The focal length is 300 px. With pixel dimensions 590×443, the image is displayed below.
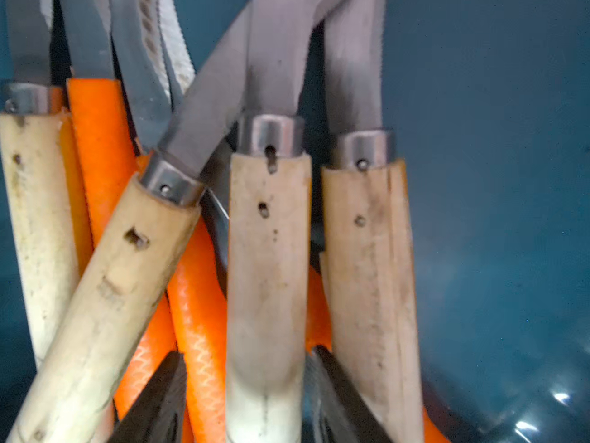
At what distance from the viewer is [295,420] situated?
86 millimetres

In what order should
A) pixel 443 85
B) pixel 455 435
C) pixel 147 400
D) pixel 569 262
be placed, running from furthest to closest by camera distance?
1. pixel 455 435
2. pixel 569 262
3. pixel 443 85
4. pixel 147 400

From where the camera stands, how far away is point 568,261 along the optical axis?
0.390 ft

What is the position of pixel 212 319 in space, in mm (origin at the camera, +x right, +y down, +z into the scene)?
(-30, 32, 106)

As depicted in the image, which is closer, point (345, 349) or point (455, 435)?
point (345, 349)

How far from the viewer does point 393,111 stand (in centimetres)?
9.6

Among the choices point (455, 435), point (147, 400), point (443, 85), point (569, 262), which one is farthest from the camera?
point (455, 435)

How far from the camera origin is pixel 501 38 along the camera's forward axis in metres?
0.09

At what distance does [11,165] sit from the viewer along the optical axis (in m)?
0.08

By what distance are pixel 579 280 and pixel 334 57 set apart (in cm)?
11.1

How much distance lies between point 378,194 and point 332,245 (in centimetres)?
1.6

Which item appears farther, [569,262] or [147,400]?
[569,262]

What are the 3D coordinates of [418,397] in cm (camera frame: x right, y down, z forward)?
(3.0, 4.1, 8.6)

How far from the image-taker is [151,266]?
80mm

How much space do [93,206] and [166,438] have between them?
0.07m

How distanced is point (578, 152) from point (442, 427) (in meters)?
0.11

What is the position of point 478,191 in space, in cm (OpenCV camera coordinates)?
(5.7, -1.0, 10.8)

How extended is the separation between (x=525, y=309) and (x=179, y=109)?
0.442 ft

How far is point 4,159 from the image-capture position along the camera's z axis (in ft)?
0.25

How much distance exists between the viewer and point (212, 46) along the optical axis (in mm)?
85

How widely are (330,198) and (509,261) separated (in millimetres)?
76

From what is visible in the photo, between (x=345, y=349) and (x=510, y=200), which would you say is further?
(x=510, y=200)

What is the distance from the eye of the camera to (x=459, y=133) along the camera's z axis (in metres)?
0.10
